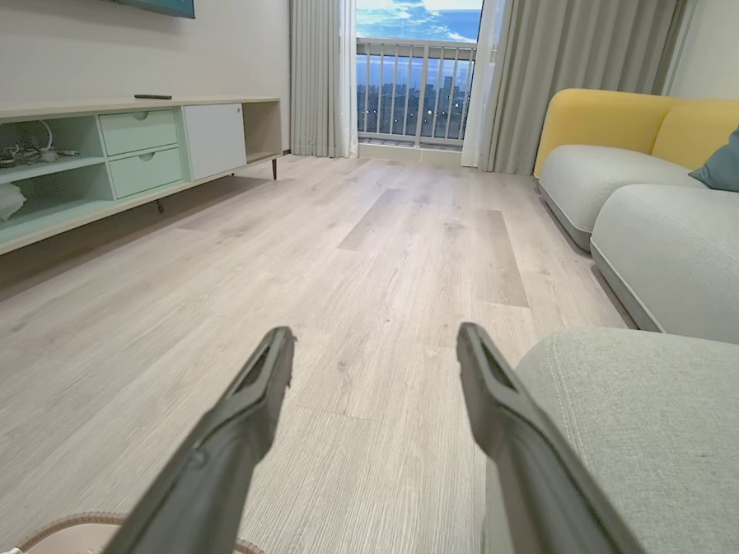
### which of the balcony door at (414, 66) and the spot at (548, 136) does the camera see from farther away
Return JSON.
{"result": "balcony door at (414, 66)"}

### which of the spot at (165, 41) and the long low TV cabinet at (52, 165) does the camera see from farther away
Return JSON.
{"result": "spot at (165, 41)"}

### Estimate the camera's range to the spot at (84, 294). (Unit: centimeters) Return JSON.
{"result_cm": 121.5}

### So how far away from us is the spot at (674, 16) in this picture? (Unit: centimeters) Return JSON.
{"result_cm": 286.7}

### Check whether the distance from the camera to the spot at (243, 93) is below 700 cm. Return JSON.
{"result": true}

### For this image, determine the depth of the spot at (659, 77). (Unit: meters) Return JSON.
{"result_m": 3.030}

